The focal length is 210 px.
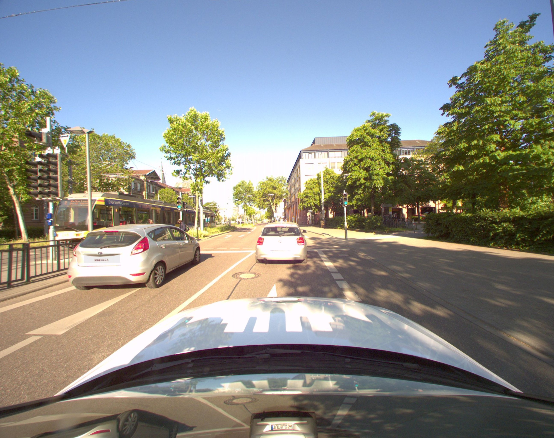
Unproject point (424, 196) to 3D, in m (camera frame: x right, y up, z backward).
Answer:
(19.70, 2.89, -28.48)

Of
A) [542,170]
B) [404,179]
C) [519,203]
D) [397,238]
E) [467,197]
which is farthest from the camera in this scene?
[467,197]

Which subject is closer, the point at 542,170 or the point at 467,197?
the point at 542,170

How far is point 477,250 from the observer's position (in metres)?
8.15

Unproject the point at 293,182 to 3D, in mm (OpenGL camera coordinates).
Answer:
(4652, 12931, -77290)

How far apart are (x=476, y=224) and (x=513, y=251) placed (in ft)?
7.88

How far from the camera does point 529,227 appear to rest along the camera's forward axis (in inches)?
312

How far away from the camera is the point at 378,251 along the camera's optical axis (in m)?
9.18

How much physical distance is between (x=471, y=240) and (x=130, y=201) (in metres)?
20.1

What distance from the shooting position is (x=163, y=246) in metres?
5.03

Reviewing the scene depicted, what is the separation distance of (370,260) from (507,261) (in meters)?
3.79

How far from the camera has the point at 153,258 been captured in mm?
4527

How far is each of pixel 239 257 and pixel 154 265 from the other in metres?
3.93

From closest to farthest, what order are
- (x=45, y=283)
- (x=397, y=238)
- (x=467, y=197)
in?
1. (x=45, y=283)
2. (x=397, y=238)
3. (x=467, y=197)

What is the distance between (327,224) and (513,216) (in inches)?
992

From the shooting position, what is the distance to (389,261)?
277 inches

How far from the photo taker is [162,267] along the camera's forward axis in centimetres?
490

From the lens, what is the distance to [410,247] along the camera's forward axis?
32.2ft

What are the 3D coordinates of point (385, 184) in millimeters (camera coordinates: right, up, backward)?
(9573, 3024, -18926)

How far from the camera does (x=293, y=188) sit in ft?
254

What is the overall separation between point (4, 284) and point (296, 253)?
6.96 metres

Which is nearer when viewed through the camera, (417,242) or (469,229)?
(469,229)

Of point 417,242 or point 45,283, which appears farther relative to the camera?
point 417,242
